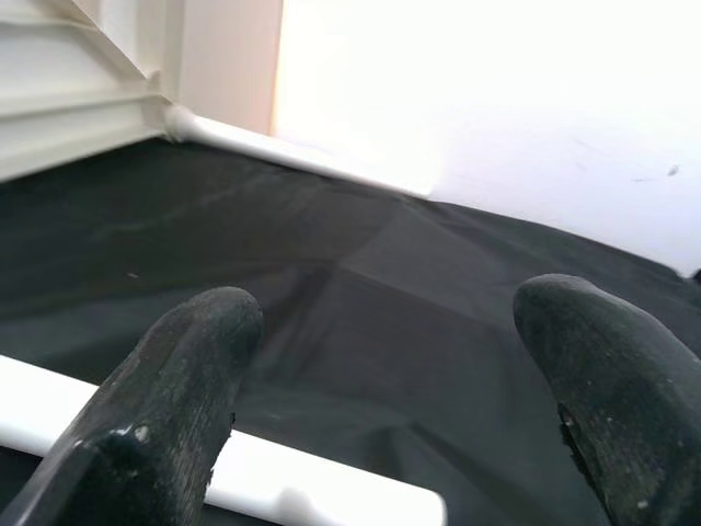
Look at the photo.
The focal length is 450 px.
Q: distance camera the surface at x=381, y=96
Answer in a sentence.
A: The surface at x=381, y=96 sits 0.587 m from the camera.
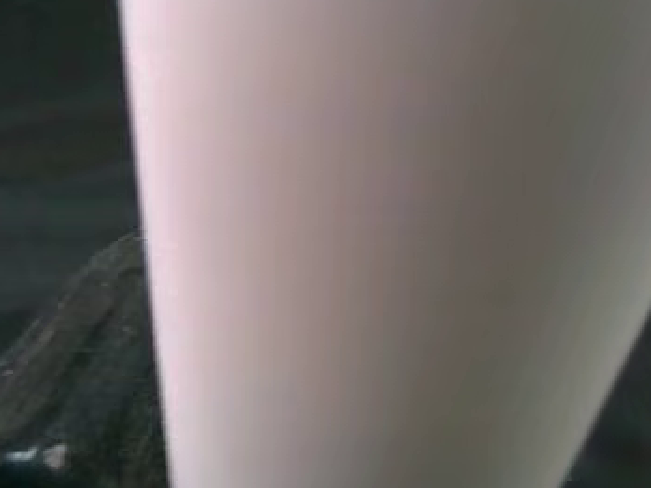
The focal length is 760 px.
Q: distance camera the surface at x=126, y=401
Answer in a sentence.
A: The surface at x=126, y=401 sits 0.068 m from the camera.
